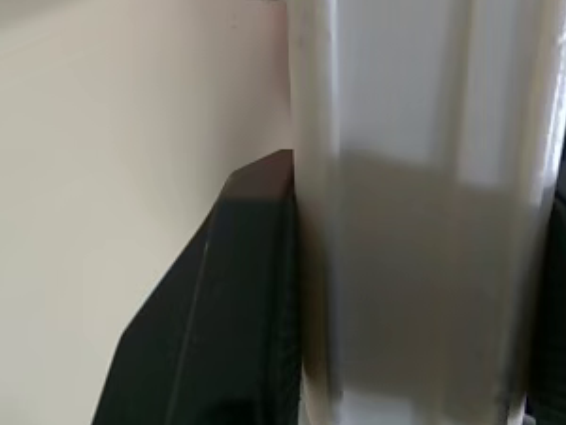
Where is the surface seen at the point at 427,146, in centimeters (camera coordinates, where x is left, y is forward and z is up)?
(-1.4, 7.2, 0.6)

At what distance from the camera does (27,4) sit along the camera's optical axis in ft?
0.68

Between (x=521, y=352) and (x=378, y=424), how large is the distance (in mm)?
19

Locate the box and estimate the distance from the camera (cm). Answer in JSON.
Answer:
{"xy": [431, 44], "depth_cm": 7.0}

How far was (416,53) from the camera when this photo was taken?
0.07 m

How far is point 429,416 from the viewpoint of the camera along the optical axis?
3.44 inches

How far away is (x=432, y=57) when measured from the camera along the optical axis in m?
0.07

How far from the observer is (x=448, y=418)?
0.09 m

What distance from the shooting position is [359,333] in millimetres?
82

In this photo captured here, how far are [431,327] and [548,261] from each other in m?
0.01

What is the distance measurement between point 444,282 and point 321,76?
0.98 inches

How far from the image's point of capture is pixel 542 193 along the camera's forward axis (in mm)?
72

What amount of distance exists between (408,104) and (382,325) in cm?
2.5

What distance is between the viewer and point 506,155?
70 mm

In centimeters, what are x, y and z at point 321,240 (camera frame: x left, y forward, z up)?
(-0.4, 7.8, -0.3)
